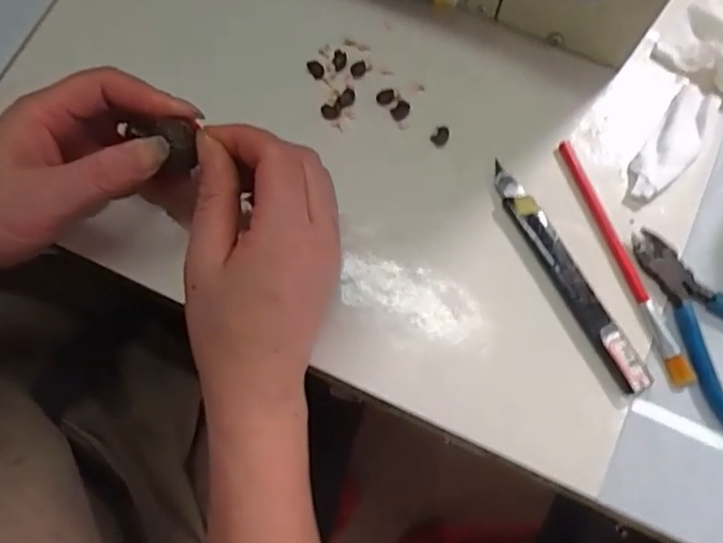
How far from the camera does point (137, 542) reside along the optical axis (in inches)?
15.24

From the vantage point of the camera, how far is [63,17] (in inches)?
18.92

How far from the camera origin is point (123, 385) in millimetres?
417

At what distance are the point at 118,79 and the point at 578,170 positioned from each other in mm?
247

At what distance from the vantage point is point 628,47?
0.358 metres

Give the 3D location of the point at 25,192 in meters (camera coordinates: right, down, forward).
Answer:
(-0.156, -0.037, 0.295)

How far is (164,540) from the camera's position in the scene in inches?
15.58

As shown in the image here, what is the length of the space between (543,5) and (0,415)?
354 millimetres

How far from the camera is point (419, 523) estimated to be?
97.8cm

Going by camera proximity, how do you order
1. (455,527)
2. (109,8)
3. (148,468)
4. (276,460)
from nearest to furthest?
1. (276,460)
2. (148,468)
3. (109,8)
4. (455,527)

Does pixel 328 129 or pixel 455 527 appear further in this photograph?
pixel 455 527

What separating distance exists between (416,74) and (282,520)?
0.255m

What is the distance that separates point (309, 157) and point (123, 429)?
23.3 cm

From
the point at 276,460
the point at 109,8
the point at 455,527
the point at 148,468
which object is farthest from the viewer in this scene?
the point at 455,527

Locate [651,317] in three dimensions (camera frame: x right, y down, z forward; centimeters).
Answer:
(15.4, 2.4, 33.2)

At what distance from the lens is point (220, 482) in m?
0.285

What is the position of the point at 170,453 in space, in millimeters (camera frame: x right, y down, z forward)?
(-125, 119, 412)

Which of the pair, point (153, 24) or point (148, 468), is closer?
point (148, 468)

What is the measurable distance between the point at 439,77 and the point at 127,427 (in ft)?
0.972

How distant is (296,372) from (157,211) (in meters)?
0.131

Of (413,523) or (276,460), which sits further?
(413,523)

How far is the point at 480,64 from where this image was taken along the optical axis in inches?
14.86

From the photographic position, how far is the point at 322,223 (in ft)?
0.971
